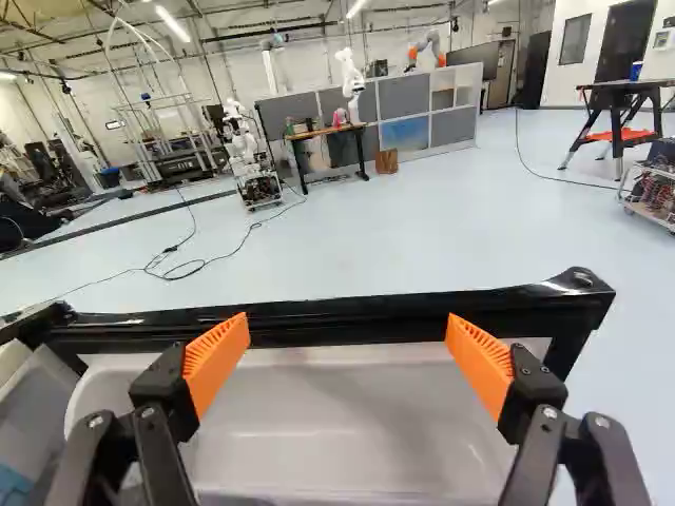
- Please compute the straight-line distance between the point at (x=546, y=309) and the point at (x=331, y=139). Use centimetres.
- It comes to 379.9 cm.
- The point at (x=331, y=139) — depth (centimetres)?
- Approximately 350.8 cm.
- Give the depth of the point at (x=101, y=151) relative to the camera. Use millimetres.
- Its depth is about 6182 mm.
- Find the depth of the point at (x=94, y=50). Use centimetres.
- 527.5 cm, roughly.
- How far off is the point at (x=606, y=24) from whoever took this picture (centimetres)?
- Roughly 510.7 cm from the viewpoint.
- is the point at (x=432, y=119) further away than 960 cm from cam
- Nope.
